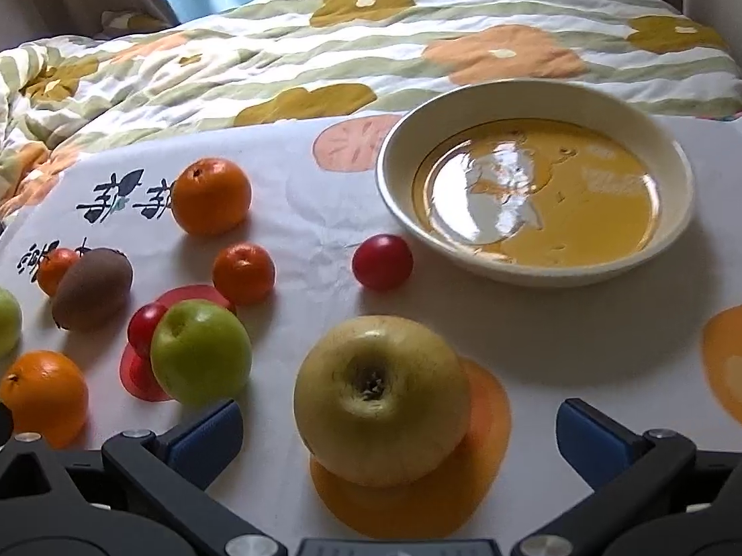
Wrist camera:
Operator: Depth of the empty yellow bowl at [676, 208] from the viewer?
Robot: 25.8 cm
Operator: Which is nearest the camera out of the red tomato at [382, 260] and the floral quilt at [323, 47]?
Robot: The red tomato
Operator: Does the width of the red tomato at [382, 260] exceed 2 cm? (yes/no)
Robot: Yes
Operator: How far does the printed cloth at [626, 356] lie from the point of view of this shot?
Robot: 23.4 cm
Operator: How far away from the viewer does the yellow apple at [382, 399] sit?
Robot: 18.0 cm
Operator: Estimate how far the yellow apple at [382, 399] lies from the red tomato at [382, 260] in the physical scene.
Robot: 10.7 cm
